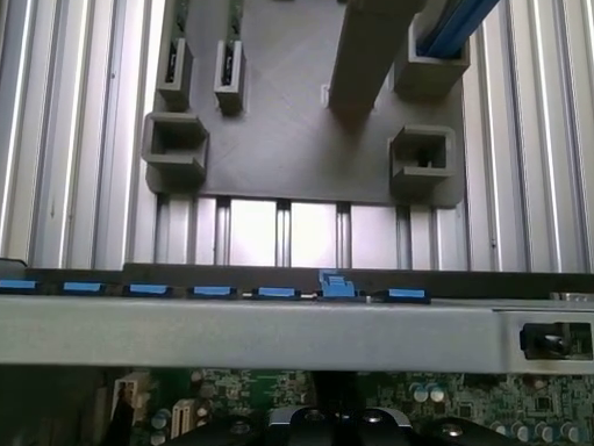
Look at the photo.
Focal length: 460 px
<question>the surface at <470, 91> vs the tall grey post near <377, 29>, which is further away</question>
<answer>surface at <470, 91></answer>
<question>In this image, which is closer: the case wall near <279, 333> or the grey fixture plate near <301, 146>?</question>
<answer>case wall</answer>
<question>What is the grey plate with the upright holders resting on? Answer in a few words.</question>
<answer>A ridged metal surface</answer>
<question>What's the depth of the surface at <92, 65> in this frame? Answer in inches. Just the number.</question>
<answer>12.3</answer>
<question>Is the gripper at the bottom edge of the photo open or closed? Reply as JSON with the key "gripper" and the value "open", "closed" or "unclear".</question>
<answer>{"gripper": "unclear"}</answer>
<question>Seen from the camera, which is farther off, the surface at <8, 229> or the surface at <276, 326>?</question>
<answer>surface at <8, 229></answer>
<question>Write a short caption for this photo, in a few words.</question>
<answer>Circuit board case beside a grey fixture</answer>
